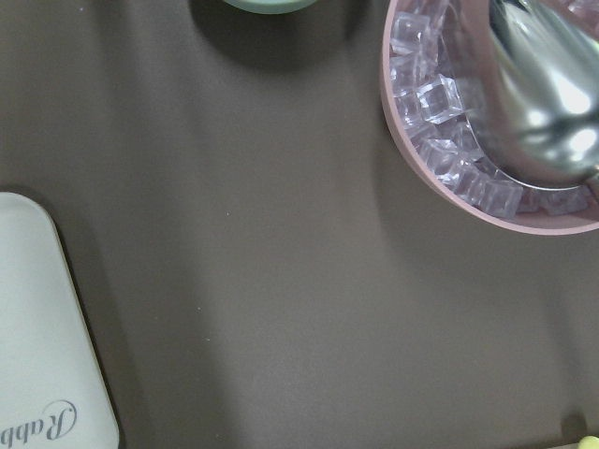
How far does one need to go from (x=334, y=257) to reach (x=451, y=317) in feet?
0.35

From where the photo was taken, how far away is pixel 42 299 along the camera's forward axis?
0.32m

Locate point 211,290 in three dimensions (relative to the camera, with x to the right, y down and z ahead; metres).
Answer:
(-0.068, 0.052, 0.333)

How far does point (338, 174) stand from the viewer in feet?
1.10

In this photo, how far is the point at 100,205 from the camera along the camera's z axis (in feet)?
1.07

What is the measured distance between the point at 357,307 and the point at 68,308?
0.22m

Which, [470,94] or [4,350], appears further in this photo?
[4,350]

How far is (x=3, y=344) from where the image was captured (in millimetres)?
323

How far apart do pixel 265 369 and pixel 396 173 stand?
18.4cm

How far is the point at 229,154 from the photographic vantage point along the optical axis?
1.084 ft

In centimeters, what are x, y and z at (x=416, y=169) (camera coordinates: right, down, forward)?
(7.0, -3.3, 26.4)

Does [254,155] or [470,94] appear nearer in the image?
[470,94]

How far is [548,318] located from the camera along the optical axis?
0.35 metres

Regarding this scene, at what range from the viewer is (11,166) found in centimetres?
32.0

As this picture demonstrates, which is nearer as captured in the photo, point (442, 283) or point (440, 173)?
point (440, 173)

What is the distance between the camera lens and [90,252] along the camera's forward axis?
32.6cm

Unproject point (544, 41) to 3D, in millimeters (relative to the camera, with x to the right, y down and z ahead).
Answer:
(142, -106, 251)

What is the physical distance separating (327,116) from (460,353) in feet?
0.71

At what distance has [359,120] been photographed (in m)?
0.34

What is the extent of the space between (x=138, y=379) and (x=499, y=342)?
285 mm

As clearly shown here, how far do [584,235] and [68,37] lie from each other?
42.9 cm
